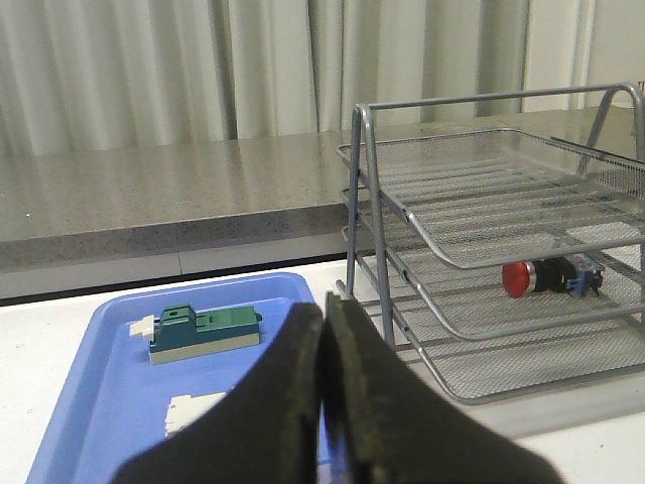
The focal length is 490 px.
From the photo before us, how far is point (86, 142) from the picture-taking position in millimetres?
1156

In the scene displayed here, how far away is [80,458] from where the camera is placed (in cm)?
42.2

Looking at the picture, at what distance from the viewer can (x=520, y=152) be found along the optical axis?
0.683 meters

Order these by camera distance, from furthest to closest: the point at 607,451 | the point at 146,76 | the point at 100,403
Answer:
the point at 146,76 → the point at 100,403 → the point at 607,451

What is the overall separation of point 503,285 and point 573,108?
3.084 ft

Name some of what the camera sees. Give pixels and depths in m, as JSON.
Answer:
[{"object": "blue tray", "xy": [91, 402], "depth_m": 0.481}]

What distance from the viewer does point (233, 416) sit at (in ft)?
0.238

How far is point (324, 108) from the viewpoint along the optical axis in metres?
1.198

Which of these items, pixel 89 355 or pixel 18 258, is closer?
pixel 89 355

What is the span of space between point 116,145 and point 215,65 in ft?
0.983

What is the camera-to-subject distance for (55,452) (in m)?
0.402

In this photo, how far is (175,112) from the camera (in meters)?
1.161

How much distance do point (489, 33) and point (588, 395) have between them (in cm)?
97.4

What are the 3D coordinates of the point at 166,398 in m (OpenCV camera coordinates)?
(-0.154, 0.176, 0.489)

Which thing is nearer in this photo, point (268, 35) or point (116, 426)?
point (116, 426)

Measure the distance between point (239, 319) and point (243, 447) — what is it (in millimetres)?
514

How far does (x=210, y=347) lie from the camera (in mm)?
551

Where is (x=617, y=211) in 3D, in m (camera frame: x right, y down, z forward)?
(0.294, -0.008, 0.498)
